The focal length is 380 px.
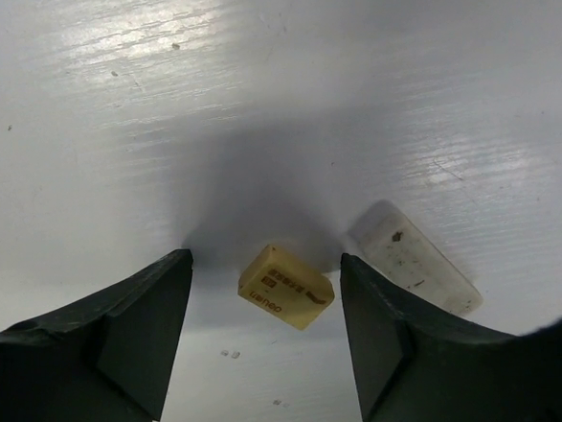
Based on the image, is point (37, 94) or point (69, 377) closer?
point (69, 377)

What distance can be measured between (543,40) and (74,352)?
0.154 m

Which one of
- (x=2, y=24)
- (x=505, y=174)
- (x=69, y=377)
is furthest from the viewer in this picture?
(x=505, y=174)

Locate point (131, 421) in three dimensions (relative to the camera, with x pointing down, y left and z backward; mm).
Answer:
(52, 37, -91)

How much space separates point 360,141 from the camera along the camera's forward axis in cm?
13.3

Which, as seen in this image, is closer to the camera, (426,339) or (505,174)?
(426,339)

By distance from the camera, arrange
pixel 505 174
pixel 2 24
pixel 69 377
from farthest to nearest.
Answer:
pixel 505 174, pixel 2 24, pixel 69 377

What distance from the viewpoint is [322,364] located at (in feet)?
0.589

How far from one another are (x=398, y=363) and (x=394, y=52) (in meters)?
0.094

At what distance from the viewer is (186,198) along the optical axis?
0.140 meters

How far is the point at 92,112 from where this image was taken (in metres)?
0.126

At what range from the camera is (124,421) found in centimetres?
8.7

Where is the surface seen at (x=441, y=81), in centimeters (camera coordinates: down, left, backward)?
(-4.3, -5.3, -12.5)

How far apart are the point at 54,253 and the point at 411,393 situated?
0.141m

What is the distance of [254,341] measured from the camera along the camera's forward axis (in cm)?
17.2

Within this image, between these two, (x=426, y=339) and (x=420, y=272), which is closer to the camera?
(x=426, y=339)

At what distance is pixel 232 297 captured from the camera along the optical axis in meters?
0.161

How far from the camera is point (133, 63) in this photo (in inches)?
4.74

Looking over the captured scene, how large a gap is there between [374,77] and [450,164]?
4.3cm

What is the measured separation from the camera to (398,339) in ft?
0.255

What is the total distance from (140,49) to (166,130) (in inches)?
1.04

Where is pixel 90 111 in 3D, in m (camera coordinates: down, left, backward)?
(-0.033, 0.064, -0.126)

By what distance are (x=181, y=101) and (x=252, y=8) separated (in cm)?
3.7
